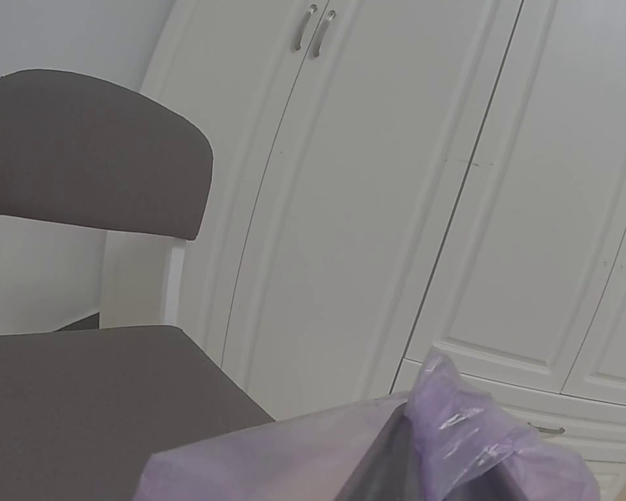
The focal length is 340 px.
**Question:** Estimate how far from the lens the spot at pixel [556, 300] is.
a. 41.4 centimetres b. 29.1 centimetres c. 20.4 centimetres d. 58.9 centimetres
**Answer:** d. 58.9 centimetres

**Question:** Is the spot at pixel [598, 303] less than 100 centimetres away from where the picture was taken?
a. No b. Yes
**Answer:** b. Yes

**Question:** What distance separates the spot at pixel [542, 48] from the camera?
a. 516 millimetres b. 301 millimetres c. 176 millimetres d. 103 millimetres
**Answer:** a. 516 millimetres

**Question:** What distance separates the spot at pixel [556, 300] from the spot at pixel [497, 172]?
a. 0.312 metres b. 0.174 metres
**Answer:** a. 0.312 metres

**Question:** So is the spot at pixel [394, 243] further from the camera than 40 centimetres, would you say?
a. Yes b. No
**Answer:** a. Yes

